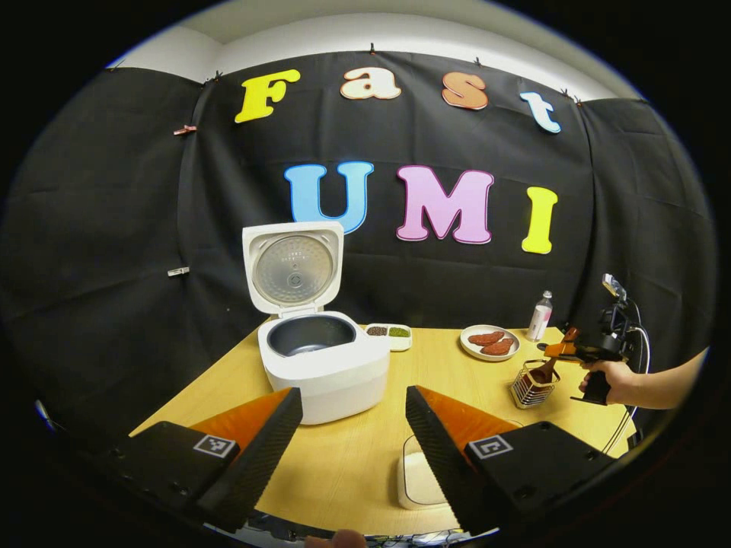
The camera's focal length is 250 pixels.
| the open white rice cooker near (320, 358) distance to camera | 38.1 cm |
| point (528, 401) camera depth | 37.3 cm |
| d(the open white rice cooker near (320, 358), point (454, 381)) | 36.4 cm |
| camera-to-point (442, 164) distance | 74.0 cm |
| depth to point (336, 284) | 63.8 cm |
| farther from viewpoint point (335, 304) vs point (454, 381) | Point (335, 304) |
